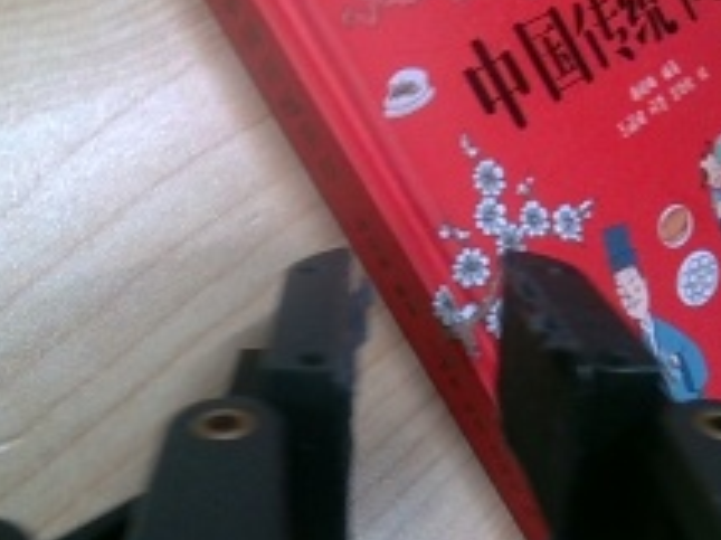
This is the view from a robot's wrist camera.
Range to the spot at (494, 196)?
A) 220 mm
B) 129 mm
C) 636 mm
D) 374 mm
B) 129 mm
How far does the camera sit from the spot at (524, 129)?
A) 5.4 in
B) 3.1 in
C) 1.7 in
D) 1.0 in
A) 5.4 in
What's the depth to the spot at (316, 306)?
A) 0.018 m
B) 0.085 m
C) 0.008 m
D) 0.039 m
B) 0.085 m
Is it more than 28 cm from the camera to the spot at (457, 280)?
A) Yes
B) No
B) No
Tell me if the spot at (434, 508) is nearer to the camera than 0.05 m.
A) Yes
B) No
B) No
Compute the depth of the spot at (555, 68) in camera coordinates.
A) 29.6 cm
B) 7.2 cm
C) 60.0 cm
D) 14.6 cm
D) 14.6 cm
